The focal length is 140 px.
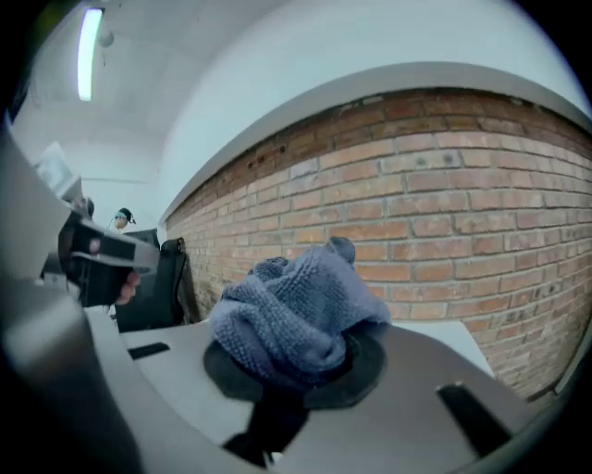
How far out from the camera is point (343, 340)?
0.07 meters

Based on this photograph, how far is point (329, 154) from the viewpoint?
416mm

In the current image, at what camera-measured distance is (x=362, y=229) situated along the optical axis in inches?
15.05

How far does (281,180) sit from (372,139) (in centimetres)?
34.7

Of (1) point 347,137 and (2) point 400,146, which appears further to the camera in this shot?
(1) point 347,137

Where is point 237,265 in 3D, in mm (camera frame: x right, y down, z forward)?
(-328, 153, 696)

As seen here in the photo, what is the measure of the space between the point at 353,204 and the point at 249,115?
0.50 meters

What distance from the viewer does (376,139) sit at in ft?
1.11

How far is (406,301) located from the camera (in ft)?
1.04

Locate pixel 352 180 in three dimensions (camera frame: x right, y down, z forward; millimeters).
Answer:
(161, -166, 390)

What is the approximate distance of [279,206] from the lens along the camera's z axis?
0.53 m

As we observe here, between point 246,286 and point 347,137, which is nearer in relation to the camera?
point 246,286

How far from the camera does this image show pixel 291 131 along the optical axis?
19.00 inches

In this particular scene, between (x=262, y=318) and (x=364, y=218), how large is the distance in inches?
15.25

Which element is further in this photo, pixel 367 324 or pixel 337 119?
pixel 337 119

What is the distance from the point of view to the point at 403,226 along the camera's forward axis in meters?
0.32

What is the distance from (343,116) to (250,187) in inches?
19.12

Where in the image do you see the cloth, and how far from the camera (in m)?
(294, 311), 0.069 m
